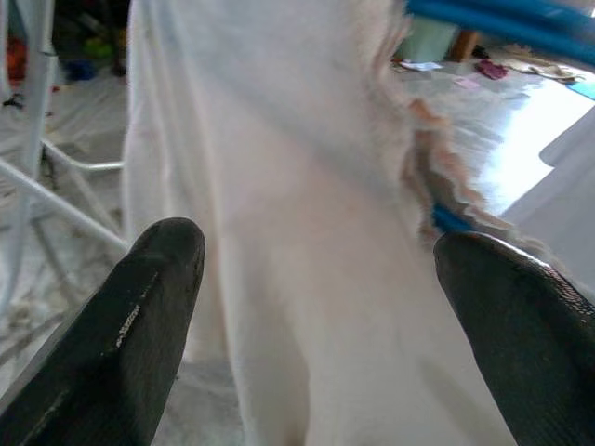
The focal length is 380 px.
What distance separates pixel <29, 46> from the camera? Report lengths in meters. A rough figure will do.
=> 0.58 meters
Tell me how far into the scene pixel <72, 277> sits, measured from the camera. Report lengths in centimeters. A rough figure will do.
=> 93 centimeters
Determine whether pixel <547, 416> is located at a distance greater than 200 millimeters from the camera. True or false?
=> false
